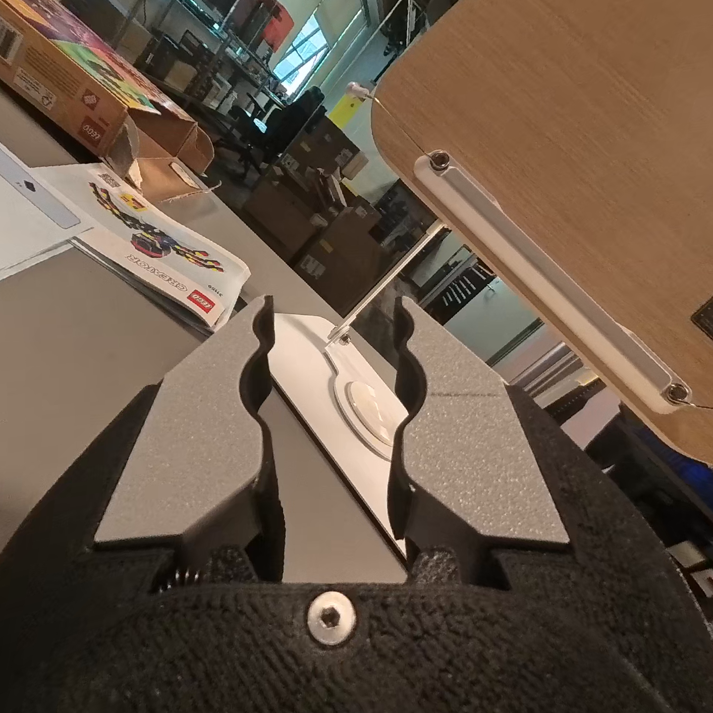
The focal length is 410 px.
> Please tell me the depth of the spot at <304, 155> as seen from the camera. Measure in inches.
142.6
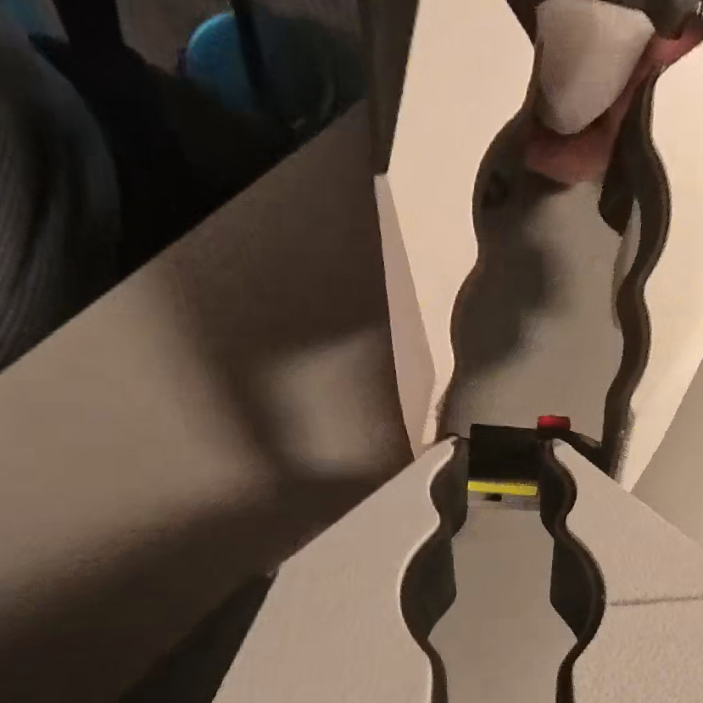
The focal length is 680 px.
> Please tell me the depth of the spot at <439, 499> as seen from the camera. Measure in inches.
4.5
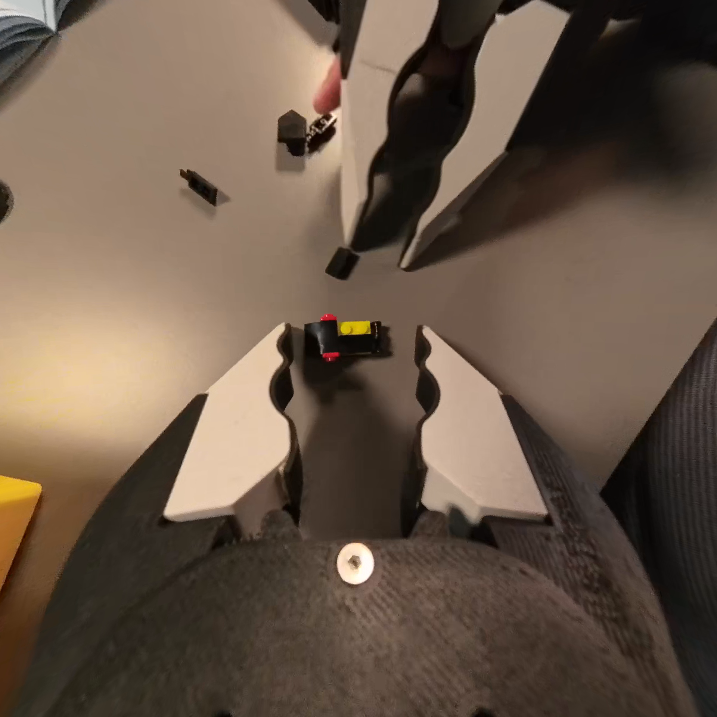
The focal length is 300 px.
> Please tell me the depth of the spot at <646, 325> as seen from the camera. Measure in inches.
6.7
